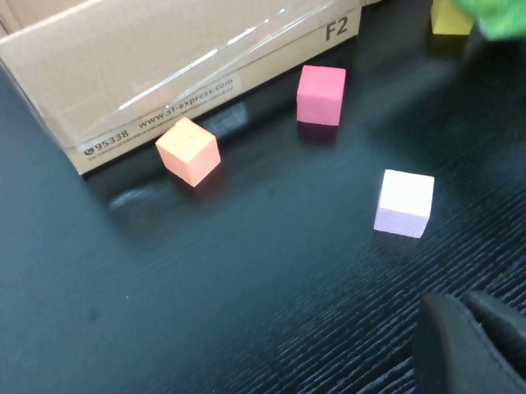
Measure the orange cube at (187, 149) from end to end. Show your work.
True size ≈ 5.0 cm
Edges: (169, 131), (210, 172)
Size in the image = √((210 - 169)² + (172 - 131)²) = 58 px
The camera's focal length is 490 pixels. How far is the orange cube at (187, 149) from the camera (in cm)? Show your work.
Depth = focal length · true size / size in the image = 490 · 5.0 / 58 = 42.2 cm
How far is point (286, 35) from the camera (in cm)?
45.4
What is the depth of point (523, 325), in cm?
9.3
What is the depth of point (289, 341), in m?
0.357
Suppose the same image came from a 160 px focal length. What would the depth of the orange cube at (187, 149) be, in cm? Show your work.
Depth = focal length · true size / size in the image = 160 · 5.0 / 58 = 13.8 cm
